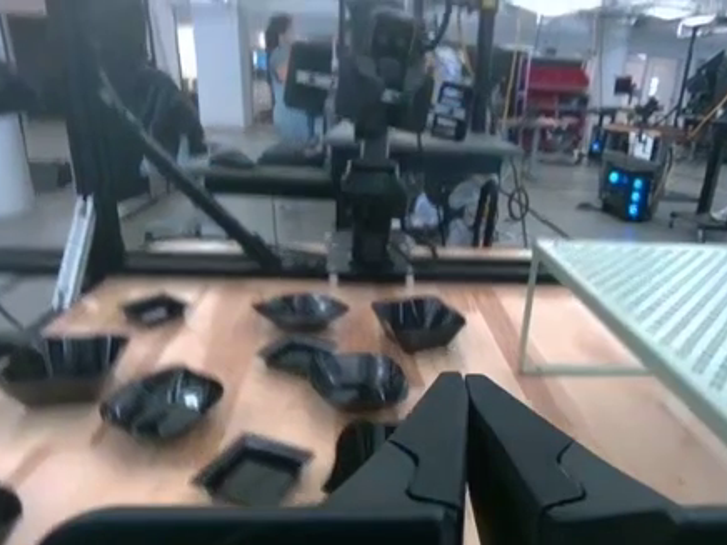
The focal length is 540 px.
Which is closer to the hand's fingertips, the square black plate located at column 250, row 475 or the glossy black plate located at column 162, row 402? Nearer: the square black plate
